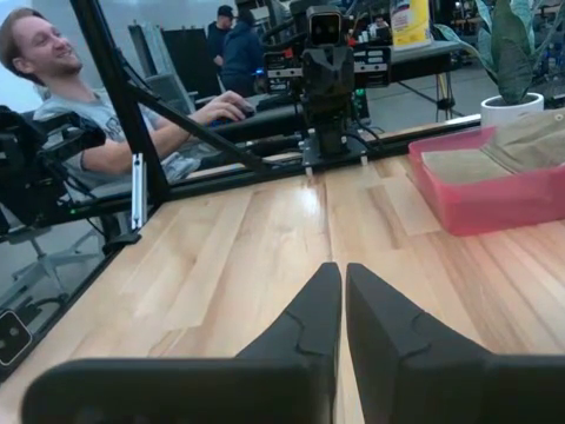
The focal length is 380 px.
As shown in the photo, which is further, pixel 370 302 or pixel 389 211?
pixel 389 211

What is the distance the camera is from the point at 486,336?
11.31 inches

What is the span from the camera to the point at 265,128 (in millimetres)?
1087

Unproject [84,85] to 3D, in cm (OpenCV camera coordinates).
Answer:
(-55.4, -35.5, 110.5)

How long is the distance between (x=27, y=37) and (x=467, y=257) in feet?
3.85

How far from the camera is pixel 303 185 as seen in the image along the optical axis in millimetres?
702

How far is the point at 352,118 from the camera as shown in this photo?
29.25 inches

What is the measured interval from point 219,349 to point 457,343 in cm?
32.4

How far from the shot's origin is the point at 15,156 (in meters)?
0.74

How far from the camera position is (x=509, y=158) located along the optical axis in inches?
16.65

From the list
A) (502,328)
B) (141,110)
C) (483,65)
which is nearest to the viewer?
(502,328)

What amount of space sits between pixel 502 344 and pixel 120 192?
0.78 meters

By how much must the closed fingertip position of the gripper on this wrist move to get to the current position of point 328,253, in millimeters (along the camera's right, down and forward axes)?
(39, 31, 351)

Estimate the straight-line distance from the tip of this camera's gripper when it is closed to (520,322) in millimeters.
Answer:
261

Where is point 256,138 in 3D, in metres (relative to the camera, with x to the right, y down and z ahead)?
(-0.073, -0.210, 1.101)

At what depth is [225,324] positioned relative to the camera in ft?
1.27

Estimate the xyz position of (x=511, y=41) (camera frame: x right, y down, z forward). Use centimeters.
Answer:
(34.0, -25.3, 54.3)

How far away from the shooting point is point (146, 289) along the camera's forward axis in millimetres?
490

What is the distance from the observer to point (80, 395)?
0.04 metres

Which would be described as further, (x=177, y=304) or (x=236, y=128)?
(x=236, y=128)

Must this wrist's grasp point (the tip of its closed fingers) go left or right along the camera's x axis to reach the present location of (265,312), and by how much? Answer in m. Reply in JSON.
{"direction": "left", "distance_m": 0.034}

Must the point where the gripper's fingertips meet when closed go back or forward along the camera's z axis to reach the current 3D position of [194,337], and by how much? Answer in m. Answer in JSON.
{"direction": "forward", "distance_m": 0.273}

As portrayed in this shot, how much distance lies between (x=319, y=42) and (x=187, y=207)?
0.38 m

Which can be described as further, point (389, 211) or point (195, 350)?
point (389, 211)

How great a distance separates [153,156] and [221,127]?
36.1 centimetres

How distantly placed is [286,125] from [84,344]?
31.53 inches

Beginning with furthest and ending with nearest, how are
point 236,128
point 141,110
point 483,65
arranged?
1. point 236,128
2. point 141,110
3. point 483,65
